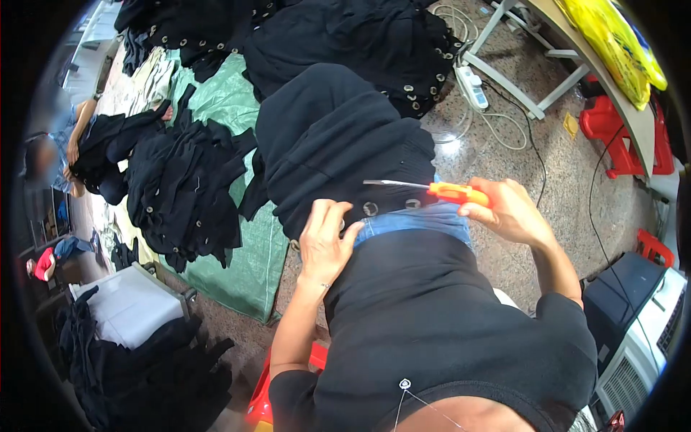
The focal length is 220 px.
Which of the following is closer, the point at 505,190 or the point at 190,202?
the point at 505,190

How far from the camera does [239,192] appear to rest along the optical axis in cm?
79.7

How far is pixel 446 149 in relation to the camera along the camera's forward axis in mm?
672

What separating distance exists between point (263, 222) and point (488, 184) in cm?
79.1

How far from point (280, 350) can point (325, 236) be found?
222 millimetres

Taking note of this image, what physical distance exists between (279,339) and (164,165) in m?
0.733

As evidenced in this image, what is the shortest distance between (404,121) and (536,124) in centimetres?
69.6

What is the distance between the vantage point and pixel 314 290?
0.319m

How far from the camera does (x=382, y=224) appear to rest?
0.375 metres

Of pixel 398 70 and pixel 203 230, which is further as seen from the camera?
pixel 203 230

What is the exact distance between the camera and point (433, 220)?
37.3 cm

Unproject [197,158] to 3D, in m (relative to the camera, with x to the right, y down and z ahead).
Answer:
(-0.572, -0.222, 0.630)

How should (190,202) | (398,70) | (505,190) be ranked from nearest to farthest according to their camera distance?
(505,190) → (398,70) → (190,202)

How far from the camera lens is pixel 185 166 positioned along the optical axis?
601 millimetres

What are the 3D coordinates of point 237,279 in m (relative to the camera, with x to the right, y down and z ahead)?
(-0.556, 0.278, 0.907)

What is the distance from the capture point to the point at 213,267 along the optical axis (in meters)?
0.906

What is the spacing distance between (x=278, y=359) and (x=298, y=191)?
300mm

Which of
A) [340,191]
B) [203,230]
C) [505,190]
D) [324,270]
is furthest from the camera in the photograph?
[203,230]

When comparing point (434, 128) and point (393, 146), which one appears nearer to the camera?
point (393, 146)

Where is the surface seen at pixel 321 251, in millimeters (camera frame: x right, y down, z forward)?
(-49, 45, 308)

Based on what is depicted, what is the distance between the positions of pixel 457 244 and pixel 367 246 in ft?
0.522

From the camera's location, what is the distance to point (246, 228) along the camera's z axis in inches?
33.15

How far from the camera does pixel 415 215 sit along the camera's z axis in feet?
1.218
